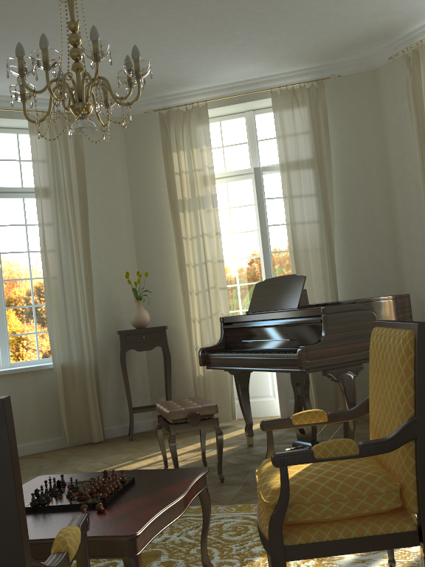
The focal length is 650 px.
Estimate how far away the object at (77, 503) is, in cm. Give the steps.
Edge pixels: (26, 512), (134, 483)
Real span ≈ 47.2 cm
Span in the image = √((134 - 26)² + (512 - 483)²) = 112 px
Distance = focal length × real span / span in the image = 650 × 47.2 / 112 = 273.9 cm
